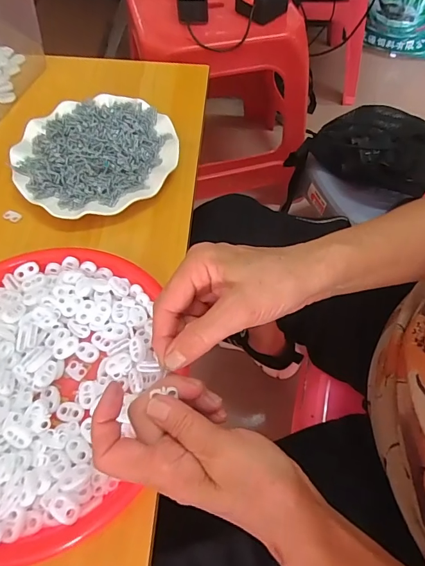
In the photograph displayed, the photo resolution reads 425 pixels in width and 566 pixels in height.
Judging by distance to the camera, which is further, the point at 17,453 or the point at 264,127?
the point at 264,127

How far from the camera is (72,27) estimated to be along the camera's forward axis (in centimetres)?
148.7

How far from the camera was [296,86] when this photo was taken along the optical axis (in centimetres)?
76.7

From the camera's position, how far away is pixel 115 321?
377mm

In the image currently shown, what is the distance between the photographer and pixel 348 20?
96.5 centimetres

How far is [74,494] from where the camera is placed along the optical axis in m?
0.315

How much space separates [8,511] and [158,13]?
2.411 ft

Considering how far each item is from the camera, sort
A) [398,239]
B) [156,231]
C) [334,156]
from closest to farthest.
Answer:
1. [398,239]
2. [156,231]
3. [334,156]

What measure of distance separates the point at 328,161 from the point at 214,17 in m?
0.329

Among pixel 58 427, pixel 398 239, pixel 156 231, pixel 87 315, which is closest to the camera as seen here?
pixel 398 239

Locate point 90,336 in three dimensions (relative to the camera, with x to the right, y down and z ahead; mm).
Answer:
(-109, 45, 382)

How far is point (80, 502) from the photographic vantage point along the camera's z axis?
0.313 metres

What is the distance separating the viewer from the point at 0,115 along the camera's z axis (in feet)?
1.694

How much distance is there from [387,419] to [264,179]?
66.9 cm

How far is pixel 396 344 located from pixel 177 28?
0.635 metres

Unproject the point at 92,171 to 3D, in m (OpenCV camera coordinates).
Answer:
(-0.134, -0.131, 0.455)

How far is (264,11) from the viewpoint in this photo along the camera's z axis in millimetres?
647

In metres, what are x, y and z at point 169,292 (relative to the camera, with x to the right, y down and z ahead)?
(-0.027, 0.004, 0.274)

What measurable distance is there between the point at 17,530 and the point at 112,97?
44.9 centimetres

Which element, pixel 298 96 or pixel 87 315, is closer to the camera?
pixel 87 315

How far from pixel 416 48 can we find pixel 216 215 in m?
1.244

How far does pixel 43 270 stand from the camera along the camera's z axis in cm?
40.3

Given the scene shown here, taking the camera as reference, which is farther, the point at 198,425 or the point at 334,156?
the point at 334,156
